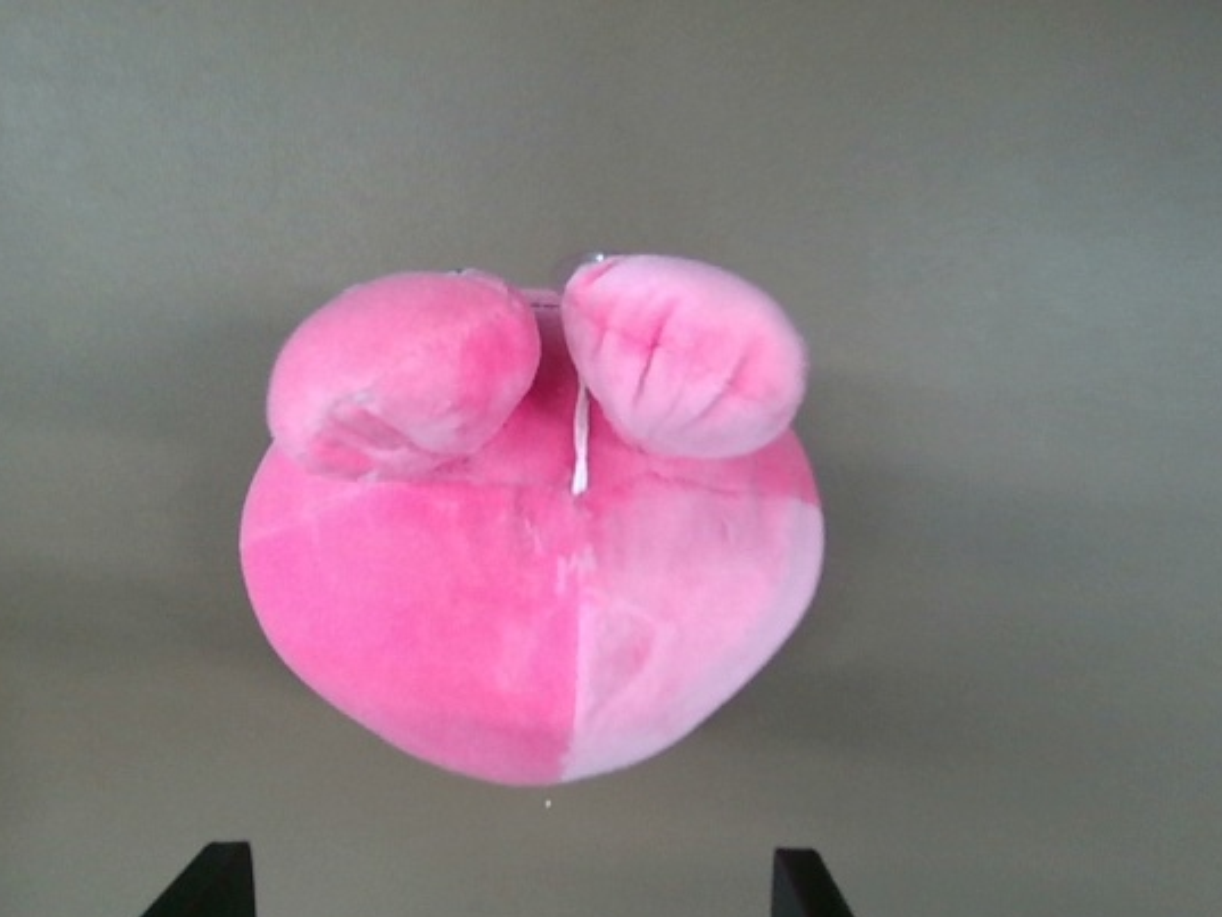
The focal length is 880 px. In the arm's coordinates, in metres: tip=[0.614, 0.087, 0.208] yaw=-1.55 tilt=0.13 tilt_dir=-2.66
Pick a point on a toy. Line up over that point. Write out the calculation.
Toy: pixel (529, 569)
Where the gripper would land: (522, 708)
Offset right in the picture ~ 0.003 m
Offset up in the picture ~ 0.041 m
Picture right, in the arm's axes = (cos(yaw), sin(yaw)) = (cos(-1.55), sin(-1.55)) = (0.021, -1.000)
Picture up, in the arm's axes = (-sin(yaw), cos(yaw)) = (1.000, 0.021)
Move = offset right * picture right + offset up * picture up = 0.003 * (0.021, -1.000) + 0.041 * (1.000, 0.021) = (0.041, -0.002) m
New position = tip + move = (0.614, 0.087) + (0.041, -0.002) = (0.655, 0.085) m
Length of the move = sqrt(0.041**2 + (-0.002)**2) = 0.041 m
Lined up already (within 0.02 m)? 0.041 >= 0.02, so no
